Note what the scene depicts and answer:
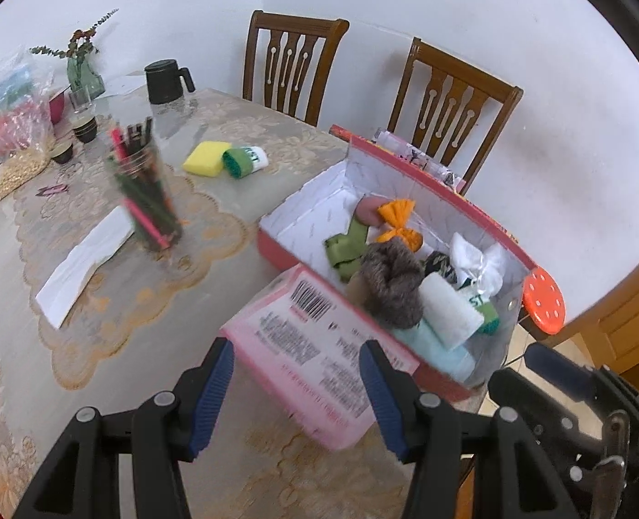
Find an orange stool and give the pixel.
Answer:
(544, 300)

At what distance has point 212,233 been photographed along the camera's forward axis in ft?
1.067

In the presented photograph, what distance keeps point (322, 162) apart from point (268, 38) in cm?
84.9

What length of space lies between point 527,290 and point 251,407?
37.63 inches

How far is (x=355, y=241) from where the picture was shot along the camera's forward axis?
32.1cm

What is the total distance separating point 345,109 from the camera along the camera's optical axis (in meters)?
1.147

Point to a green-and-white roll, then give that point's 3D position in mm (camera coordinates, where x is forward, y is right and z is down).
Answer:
(244, 159), at (371, -104, -142)

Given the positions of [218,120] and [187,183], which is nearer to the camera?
[187,183]

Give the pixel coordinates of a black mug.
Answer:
(167,81)

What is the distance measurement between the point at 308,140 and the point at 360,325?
37.1 cm

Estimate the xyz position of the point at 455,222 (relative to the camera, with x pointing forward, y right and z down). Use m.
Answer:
(0.305, 0.163, -0.045)

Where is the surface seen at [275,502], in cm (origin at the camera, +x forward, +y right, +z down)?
(17.0, -3.2, 20.7)

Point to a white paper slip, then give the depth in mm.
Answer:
(84, 262), 256 mm

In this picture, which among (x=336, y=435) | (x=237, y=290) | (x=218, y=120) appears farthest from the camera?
(x=218, y=120)

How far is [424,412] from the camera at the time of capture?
7.0 centimetres

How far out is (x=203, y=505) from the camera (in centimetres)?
15.5

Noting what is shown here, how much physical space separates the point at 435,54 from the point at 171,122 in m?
0.830

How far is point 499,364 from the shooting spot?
0.214 meters

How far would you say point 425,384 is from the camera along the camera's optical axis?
0.242 meters

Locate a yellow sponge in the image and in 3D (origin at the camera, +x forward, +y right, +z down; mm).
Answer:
[207,158], at (374, -163, -152)

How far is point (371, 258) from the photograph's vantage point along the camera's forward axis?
0.808 ft

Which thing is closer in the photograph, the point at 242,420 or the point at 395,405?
the point at 395,405

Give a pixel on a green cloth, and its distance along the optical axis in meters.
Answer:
[345,248], 0.314 meters
